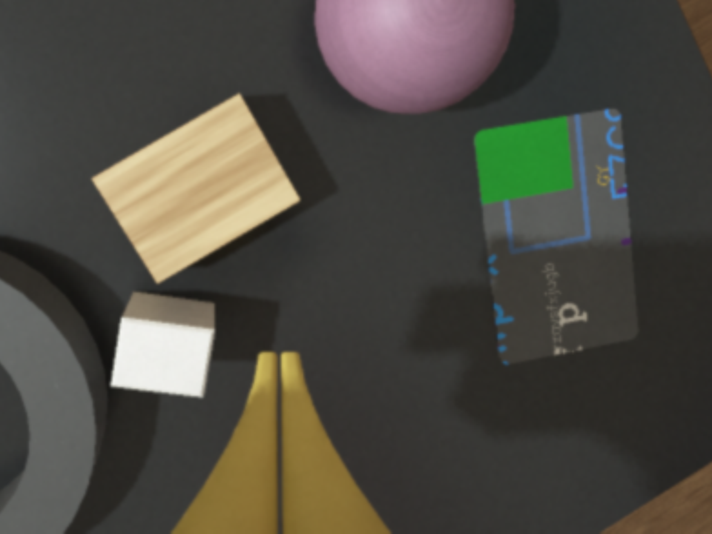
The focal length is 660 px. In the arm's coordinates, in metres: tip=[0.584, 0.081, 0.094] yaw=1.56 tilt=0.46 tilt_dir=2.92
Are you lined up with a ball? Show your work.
Ball: at (415, 11)
Spot straight below the gripper: (247, 255)
Gap right in the image ≈ 0.040 m
Gap up in the image ≈ 0.072 m
Image right, in the arm's axes = (cos(yaw), sin(yaw)) = (cos(1.56), sin(1.56)) = (0.011, 1.000)
Image up, in the arm's axes = (-sin(yaw), cos(yaw)) = (-1.000, 0.011)
Move = gap right × image right + gap up × image up = 0.040 × (0.011, 1.000) + 0.072 × (-1.000, 0.011) = (-0.072, 0.041) m
Target = tip + move = (0.584, 0.081) + (-0.072, 0.041) = (0.512, 0.122) m
Length of the move = √((-0.072)² + 0.041²) = 0.083 m
Lined up (within 0.02 m)? 0.083 ≥ 0.02, so no
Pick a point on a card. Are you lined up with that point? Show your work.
Card: at (556, 235)
Spot straight below the gripper: (247, 255)
Gap right in the image ≈ 0.111 m
Gap up in the image ≈ 0.004 m
Image right, in the arm's axes = (cos(yaw), sin(yaw)) = (cos(1.56), sin(1.56)) = (0.011, 1.000)
Image up, in the arm's axes = (-sin(yaw), cos(yaw)) = (-1.000, 0.011)
Move = gap right × image right + gap up × image up = 0.111 × (0.011, 1.000) + 0.004 × (-1.000, 0.011) = (-0.003, 0.111) m
Target = tip + move = (0.584, 0.081) + (-0.003, 0.111) = (0.581, 0.192) m
Length of the move = √((-0.003)² + 0.111²) = 0.111 m
Lined up (within 0.02 m)? 0.111 ≥ 0.02, so no
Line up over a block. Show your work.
Block: at (197, 187)
Spot straight below the gripper: (247, 255)
Gap right in the image ≈ -0.015 m
Gap up in the image ≈ 0.026 m
Image right, in the arm's axes = (cos(yaw), sin(yaw)) = (cos(1.56), sin(1.56)) = (0.011, 1.000)
Image up, in the arm's axes = (-sin(yaw), cos(yaw)) = (-1.000, 0.011)
Move = gap right × image right + gap up × image up = -0.015 × (0.011, 1.000) + 0.026 × (-1.000, 0.011) = (-0.026, -0.015) m
Target = tip + move = (0.584, 0.081) + (-0.026, -0.015) = (0.558, 0.066) m
Length of the move = √((-0.026)² + (-0.015)²) = 0.030 m
Lined up before moving (within 0.02 m)? 0.030 ≥ 0.02, so no
